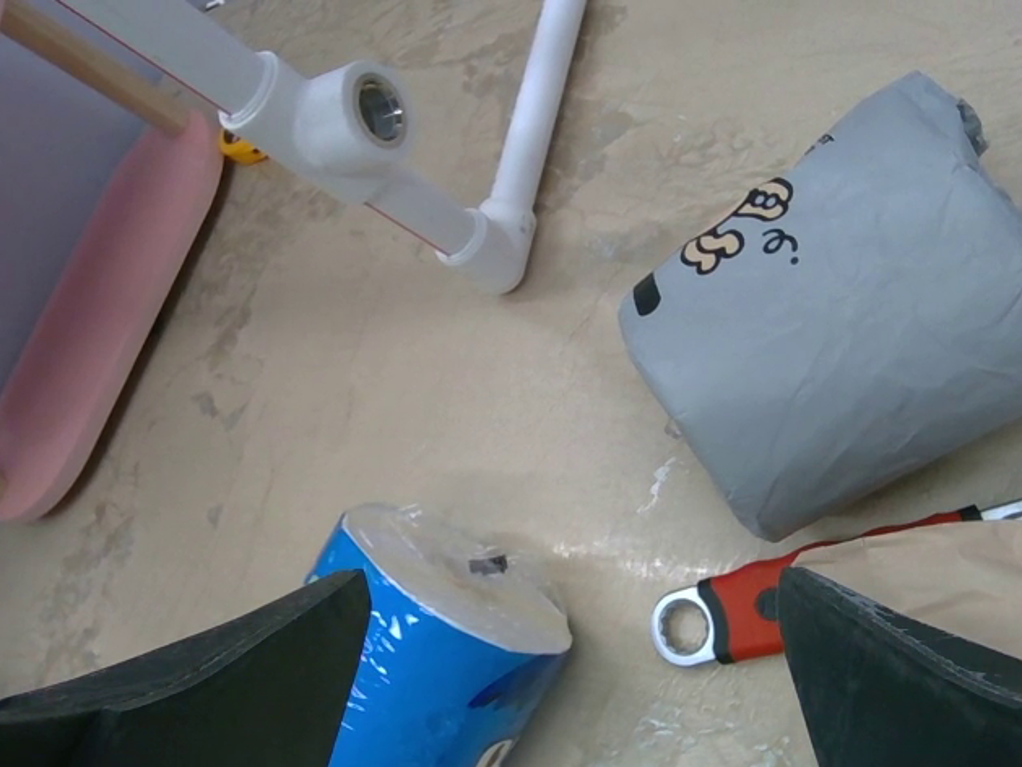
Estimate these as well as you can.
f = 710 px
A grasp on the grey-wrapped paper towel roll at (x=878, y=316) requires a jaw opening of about 12 centimeters.
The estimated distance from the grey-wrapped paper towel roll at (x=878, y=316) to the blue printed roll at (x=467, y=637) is 17 centimeters.
